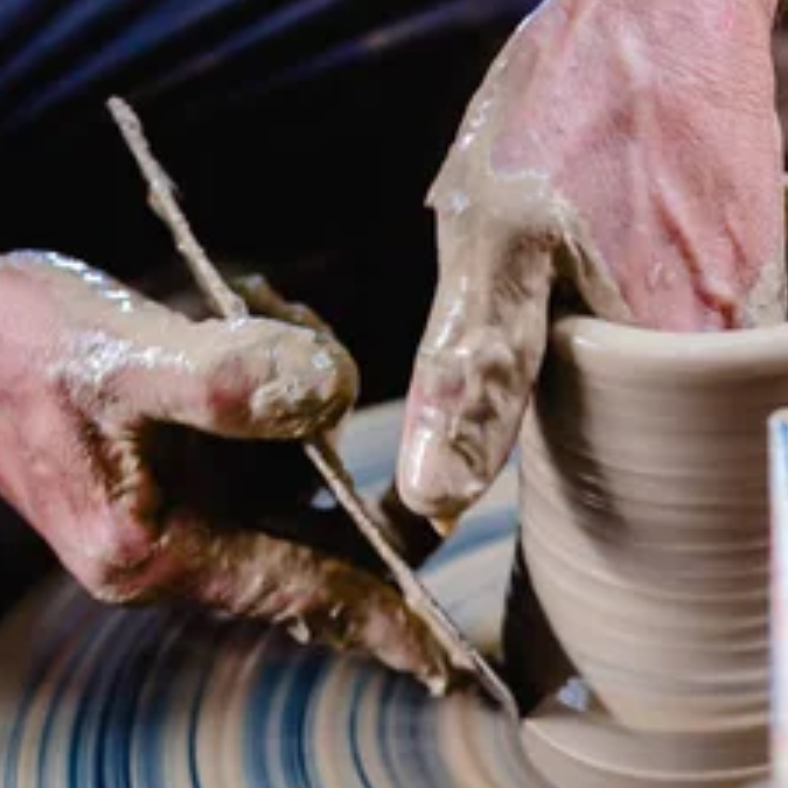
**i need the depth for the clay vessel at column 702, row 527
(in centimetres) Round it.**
roughly 64 centimetres

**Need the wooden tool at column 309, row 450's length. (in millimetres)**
roughly 180 millimetres

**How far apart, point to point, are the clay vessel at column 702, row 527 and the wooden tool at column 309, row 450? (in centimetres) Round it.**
roughly 10 centimetres

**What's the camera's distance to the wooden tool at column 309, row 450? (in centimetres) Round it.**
roughly 67 centimetres

